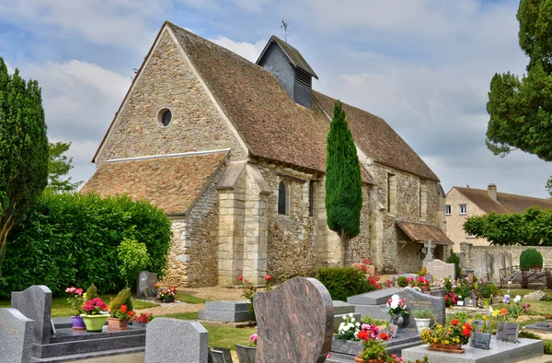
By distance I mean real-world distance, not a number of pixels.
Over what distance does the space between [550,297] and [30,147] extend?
16121 millimetres

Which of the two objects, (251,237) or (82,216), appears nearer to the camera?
(82,216)

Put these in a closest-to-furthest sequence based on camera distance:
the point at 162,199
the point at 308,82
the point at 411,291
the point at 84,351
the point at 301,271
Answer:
the point at 84,351, the point at 411,291, the point at 162,199, the point at 301,271, the point at 308,82

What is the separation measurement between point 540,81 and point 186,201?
41.7 ft

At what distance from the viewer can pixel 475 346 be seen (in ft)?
30.9

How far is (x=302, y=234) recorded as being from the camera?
24.5m

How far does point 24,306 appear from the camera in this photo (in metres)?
8.66

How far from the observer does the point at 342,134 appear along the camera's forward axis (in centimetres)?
2323

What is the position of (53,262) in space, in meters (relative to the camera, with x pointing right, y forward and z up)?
(-5.59, 15.37, -2.02)

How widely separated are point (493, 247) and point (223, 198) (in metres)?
20.9

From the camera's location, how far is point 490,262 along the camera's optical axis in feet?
83.8

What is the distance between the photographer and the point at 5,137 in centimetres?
1432

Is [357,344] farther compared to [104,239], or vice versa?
[104,239]

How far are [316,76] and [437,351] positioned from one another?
73.7ft

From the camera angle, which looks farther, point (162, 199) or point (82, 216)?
point (162, 199)

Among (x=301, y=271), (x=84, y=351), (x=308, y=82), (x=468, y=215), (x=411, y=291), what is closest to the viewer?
(x=84, y=351)

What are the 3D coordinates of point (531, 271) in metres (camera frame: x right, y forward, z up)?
(10.35, 24.77, -3.64)

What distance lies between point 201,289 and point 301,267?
5857mm

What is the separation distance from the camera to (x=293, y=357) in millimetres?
6555

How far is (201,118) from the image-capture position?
2241 centimetres

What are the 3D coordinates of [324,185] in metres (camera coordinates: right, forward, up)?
(2.03, 25.66, -0.17)

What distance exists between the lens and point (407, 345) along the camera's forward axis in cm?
1012

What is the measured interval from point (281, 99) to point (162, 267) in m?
11.5
